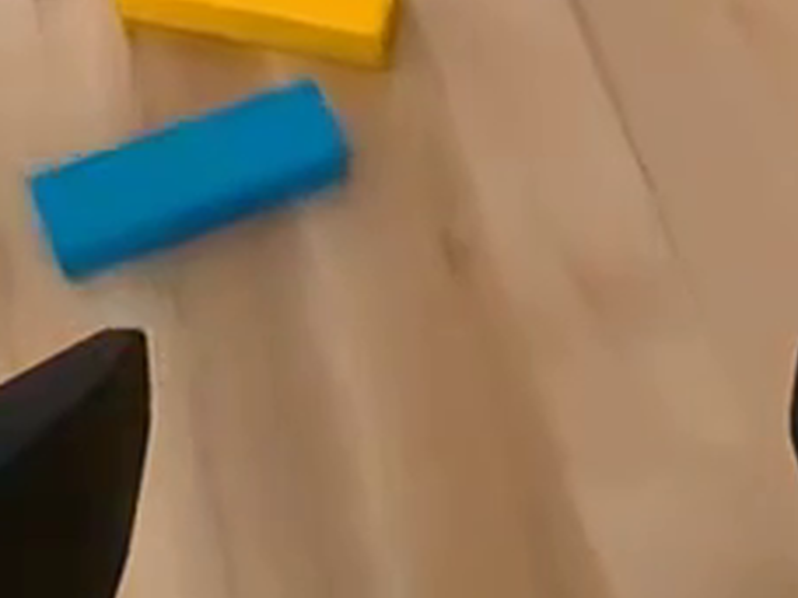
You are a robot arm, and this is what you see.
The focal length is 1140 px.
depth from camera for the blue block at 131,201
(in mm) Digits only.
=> 268
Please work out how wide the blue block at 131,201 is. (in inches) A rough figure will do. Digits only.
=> 1
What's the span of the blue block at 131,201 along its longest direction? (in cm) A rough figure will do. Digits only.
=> 7
